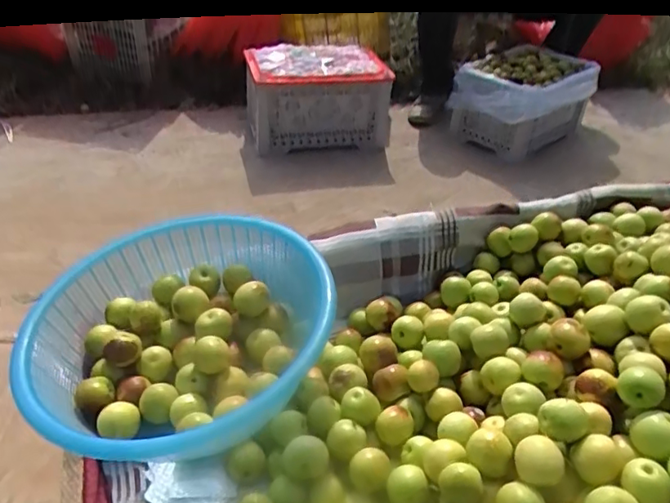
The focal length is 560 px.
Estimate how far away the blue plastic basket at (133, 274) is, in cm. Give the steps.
Endpoints: (16, 335), (329, 333)
Physical size ≈ 29.0 cm
Size in pixels = √((329 − 16)² + (335 − 333)²) = 313 px
Depth = focal length × physical size ÷ size in pixels = 560 × 29.0 ÷ 313 = 51.9 cm
